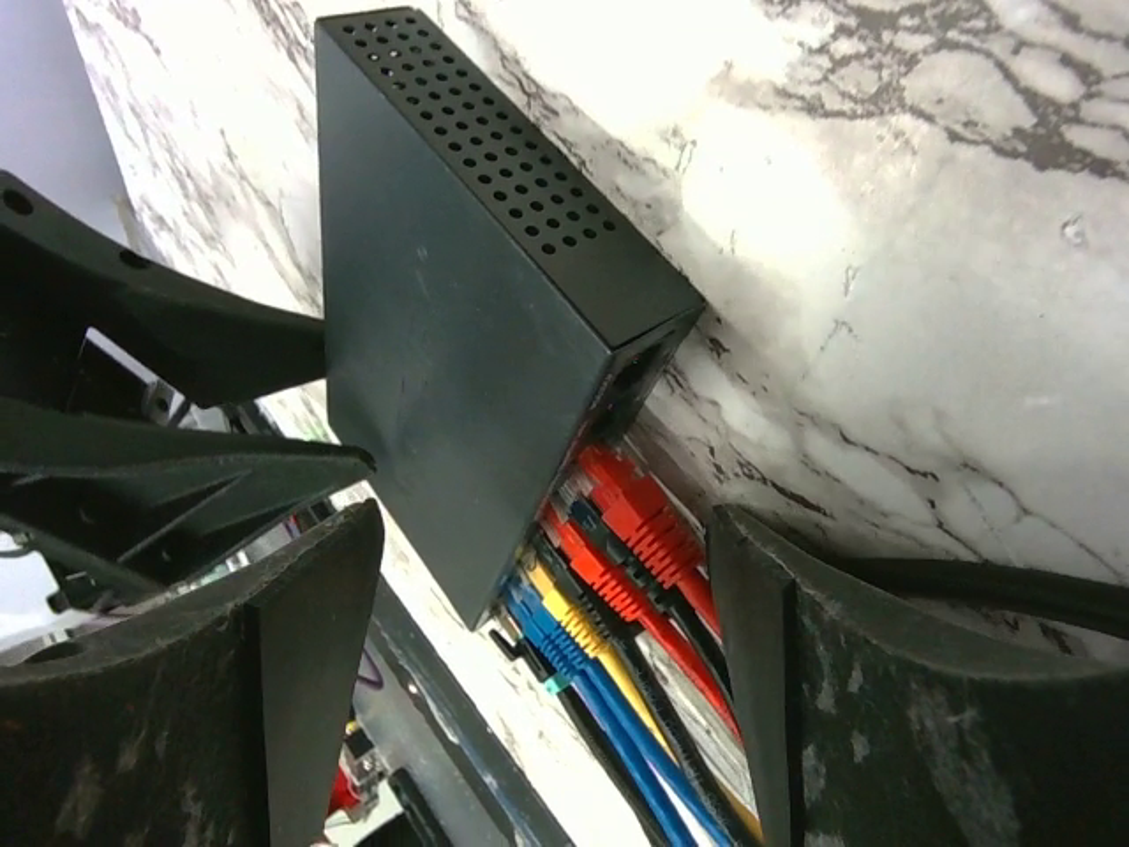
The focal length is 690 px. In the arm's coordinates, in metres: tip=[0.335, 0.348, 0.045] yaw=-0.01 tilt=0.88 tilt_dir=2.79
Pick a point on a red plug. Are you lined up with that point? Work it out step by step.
Red plug: at (628, 494)
Going straight down, the gripper lands at: (597, 487)
Gap right in the image ≈ 0.008 m
Gap up in the image ≈ 0.002 m
Image right, in the arm's axes = (cos(yaw), sin(yaw)) = (cos(-0.01), sin(-0.01)) = (1.000, -0.010)
Image up, in the arm's axes = (-sin(yaw), cos(yaw)) = (0.010, 1.000)
Move = gap right × image right + gap up × image up = 0.008 × (1.000, -0.010) + 0.002 × (0.010, 1.000) = (0.008, 0.002) m
New position = tip + move = (0.335, 0.348) + (0.008, 0.002) = (0.343, 0.350) m
Length of the move = √(0.008² + 0.002²) = 0.008 m
Lined up (within 0.02 m)? 0.008 < 0.02, so yes
